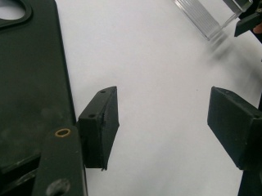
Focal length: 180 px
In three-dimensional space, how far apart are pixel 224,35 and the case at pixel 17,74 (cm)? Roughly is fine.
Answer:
39 cm
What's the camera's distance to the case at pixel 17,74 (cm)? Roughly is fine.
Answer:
14 cm
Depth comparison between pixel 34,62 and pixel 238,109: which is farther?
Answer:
pixel 34,62
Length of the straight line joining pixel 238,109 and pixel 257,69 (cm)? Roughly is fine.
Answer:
39 cm
